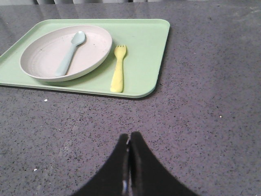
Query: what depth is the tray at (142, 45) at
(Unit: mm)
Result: 452 mm
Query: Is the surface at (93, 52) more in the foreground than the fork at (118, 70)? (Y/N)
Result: N
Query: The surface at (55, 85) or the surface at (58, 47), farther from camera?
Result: The surface at (58, 47)
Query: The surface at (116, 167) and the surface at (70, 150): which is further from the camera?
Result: The surface at (70, 150)
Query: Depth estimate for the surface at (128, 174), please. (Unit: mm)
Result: 76 mm
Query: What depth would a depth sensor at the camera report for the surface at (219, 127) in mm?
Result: 285 mm
